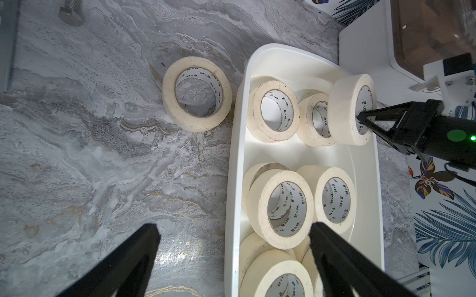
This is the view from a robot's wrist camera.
### How far forward of the tool tip is the art tape roll located at <343, 110>, along the tool axis?
[A] 9 inches
[B] 5 inches
[A]

### Tell me if the art tape roll located at <343, 110> is further right than the fingers.
[A] No
[B] Yes
[B]

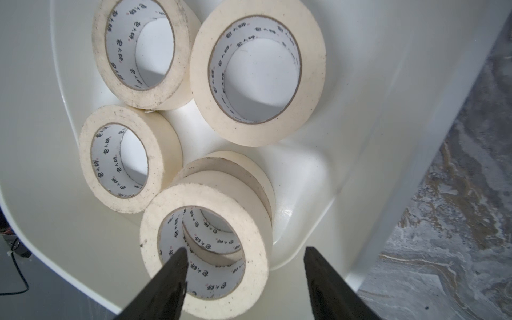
### How far forward of the tool tip is the tape roll located at <199, 195>, along the tool axis?
[A] 6 inches
[B] 3 inches
[C] 2 inches
[C]

### Tell me if the tape roll located at <199, 195> is further right than the fingers.
[A] Yes
[B] No
[B]

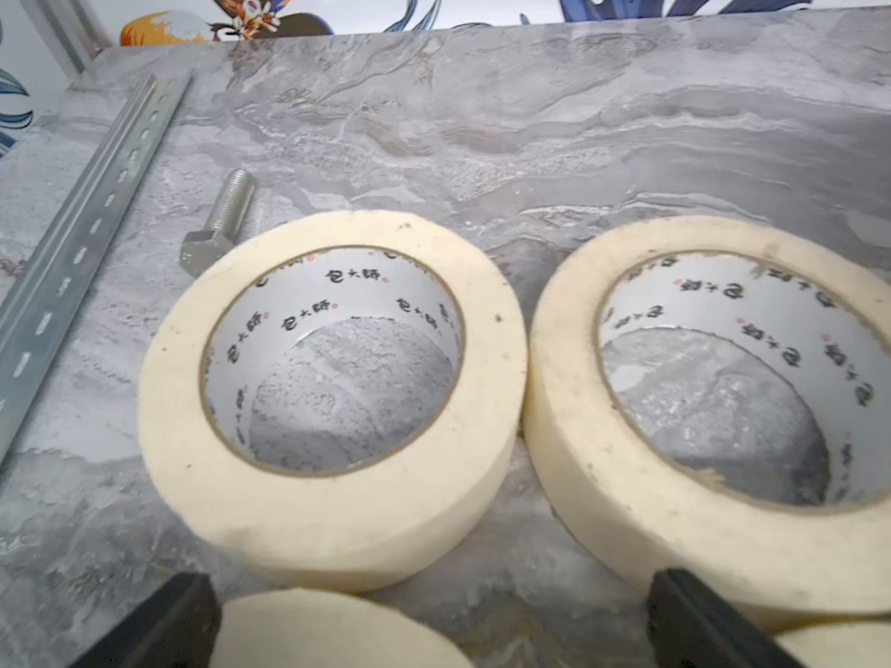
### How far forward of the tool tip is the steel bolt, along the tool axis?
[A] 6 inches
[B] 10 inches
[A]

### Tell me if the slotted metal rail is further right than the fingers.
[A] No
[B] Yes
[A]

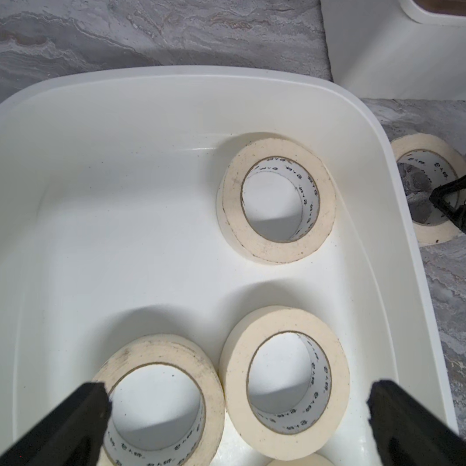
### How far forward of the tool tip is the roll located at <161, 410>, along the tool axis?
[A] 9 inches
[B] 18 inches
[C] 39 inches
[D] 4 inches
[D]

### Tell me if the roll located at <161, 410> is further right than the fingers.
[A] Yes
[B] No
[B]

